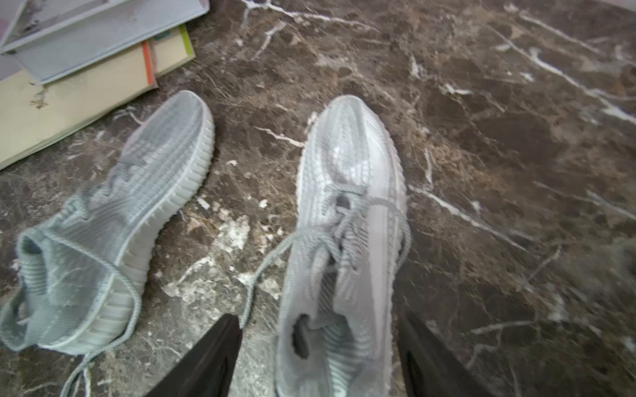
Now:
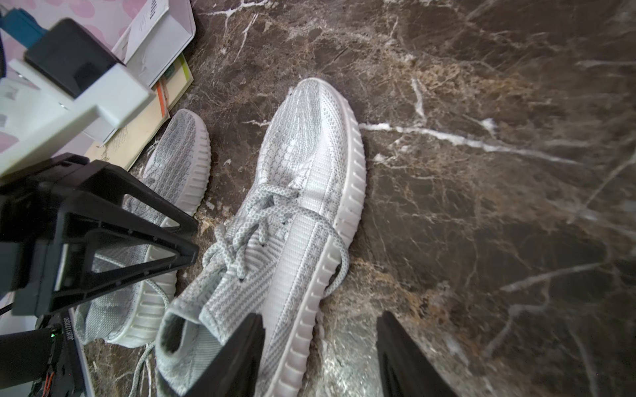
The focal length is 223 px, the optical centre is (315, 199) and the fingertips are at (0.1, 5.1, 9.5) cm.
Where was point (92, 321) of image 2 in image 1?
[39, 322]
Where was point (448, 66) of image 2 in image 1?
[454, 150]
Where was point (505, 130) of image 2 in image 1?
[486, 214]
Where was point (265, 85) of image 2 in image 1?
[287, 100]
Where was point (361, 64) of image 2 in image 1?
[384, 119]
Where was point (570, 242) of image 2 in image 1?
[516, 304]
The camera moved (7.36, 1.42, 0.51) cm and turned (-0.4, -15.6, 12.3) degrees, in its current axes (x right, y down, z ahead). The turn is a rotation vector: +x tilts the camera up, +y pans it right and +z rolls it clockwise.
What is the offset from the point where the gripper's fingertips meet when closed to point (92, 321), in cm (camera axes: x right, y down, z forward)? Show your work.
In image 1: (39, 322)
Lens distortion: small
With the camera's turn undone = (39, 322) rotated by (0.4, 15.6, -12.3) degrees = (179, 332)
Shift in x = 179 - 92 = 87 px
Pixels from centre = 179 - 315 = -136 px
Depth = (focal length * move right - pixels from centre * move ahead) / shift = (223 * 7.36 - (-136) * 0.51) / 87 = (1641.28 - (-69.36)) / 87 = 1710.64 / 87 = 19.7 cm
Right of the camera ~ -19.8 cm
Down from the camera ~ 10.2 cm
From the fingertips = (right, down, depth) - fingertips = (-19.8, 10.2, 19.7) - (0.1, 5.1, 9.5) = (-19.9, 5.1, 10.2) cm
Between the fingers? no
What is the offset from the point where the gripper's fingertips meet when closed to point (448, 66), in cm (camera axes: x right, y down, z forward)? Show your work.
In image 1: (454, 150)
Lens distortion: small
With the camera's turn undone = (454, 150) rotated by (0.4, 15.6, -12.3) degrees = (539, 93)
Shift in x = 539 - 448 = 91 px
Pixels from centre = 539 - 315 = 224 px
Depth = (focal length * move right - pixels from centre * move ahead) / shift = (223 * 7.36 - 224 * 0.51) / 91 = (1641.28 - 114.24) / 91 = 1527.04 / 91 = 16.8 cm
Right of the camera ~ 10.1 cm
Down from the camera ~ -9.3 cm
From the fingertips = (right, down, depth) - fingertips = (10.1, -9.3, 16.8) - (0.1, 5.1, 9.5) = (10.0, -14.4, 7.3) cm
Between the fingers? no
